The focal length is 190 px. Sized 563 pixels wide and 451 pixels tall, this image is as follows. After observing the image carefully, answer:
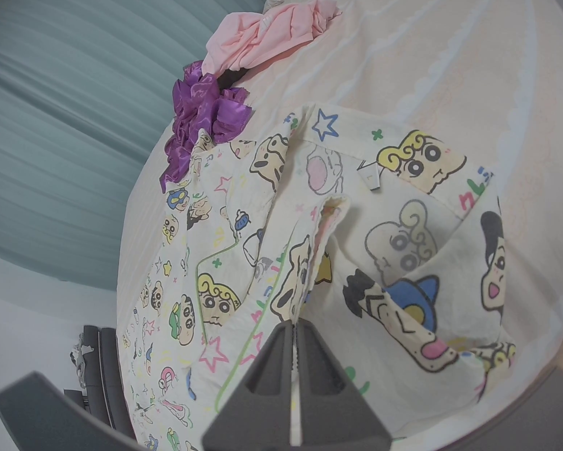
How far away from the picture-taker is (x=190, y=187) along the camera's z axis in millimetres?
285

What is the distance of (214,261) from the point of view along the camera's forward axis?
0.507 feet

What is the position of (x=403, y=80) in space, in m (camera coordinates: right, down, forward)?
(0.102, -0.124, 0.116)

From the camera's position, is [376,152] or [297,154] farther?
[297,154]

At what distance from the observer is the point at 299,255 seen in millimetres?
108

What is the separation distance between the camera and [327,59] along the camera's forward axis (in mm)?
191

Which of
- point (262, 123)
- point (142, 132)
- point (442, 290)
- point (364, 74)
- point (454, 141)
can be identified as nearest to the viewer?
point (442, 290)

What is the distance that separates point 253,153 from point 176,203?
18.6 cm

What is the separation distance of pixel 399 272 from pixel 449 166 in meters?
0.061

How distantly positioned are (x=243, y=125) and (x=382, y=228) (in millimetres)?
250

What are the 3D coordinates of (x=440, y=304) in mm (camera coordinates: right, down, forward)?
(66, 33, 59)

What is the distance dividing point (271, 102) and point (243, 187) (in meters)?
0.162

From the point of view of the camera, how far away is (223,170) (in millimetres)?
200

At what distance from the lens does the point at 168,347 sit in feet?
0.674

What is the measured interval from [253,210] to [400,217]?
10.7cm

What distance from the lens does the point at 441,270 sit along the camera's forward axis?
0.201ft

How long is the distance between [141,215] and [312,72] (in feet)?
2.161

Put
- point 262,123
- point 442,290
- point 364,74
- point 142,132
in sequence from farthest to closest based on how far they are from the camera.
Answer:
point 142,132
point 262,123
point 364,74
point 442,290

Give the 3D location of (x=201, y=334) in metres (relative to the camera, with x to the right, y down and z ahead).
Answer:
(-0.077, 0.102, 0.156)

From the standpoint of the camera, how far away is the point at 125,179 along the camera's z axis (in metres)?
1.233

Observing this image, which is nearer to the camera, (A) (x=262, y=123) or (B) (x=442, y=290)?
(B) (x=442, y=290)

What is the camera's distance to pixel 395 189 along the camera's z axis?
0.096 meters

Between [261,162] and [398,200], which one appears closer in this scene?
[398,200]
